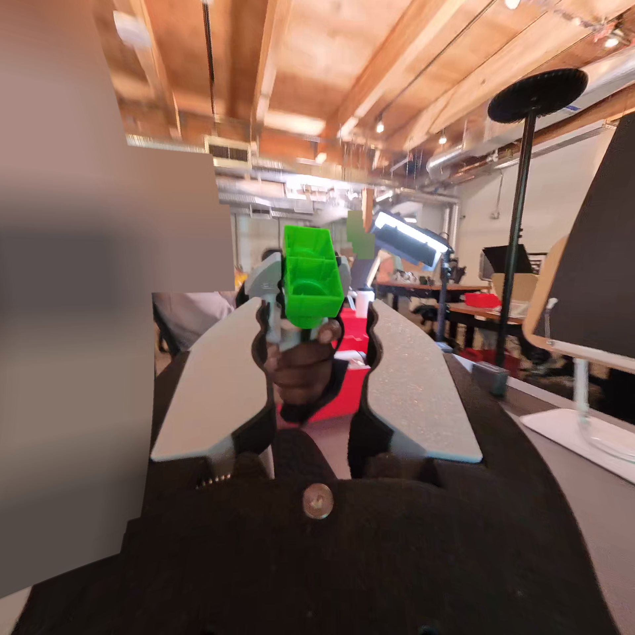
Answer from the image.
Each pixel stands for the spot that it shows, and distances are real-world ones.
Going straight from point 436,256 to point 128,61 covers 4.69 m.
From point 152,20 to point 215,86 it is 1.00 m.
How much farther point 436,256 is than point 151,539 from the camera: 0.92 m.
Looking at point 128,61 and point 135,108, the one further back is point 135,108.
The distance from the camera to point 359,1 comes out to 2.48 m.
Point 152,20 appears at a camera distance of 2.77 m.
